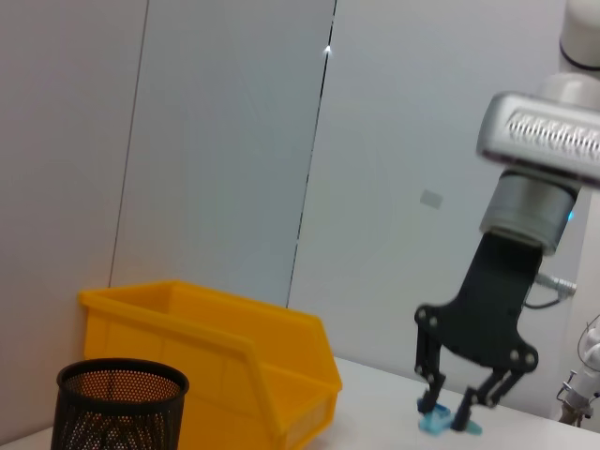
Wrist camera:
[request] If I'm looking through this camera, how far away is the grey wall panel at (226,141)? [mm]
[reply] 684 mm
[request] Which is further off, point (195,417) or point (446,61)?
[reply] point (446,61)
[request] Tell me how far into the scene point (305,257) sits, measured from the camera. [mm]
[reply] 904 mm
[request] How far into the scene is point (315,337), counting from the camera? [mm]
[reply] 563 mm
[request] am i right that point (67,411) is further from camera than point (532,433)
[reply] no
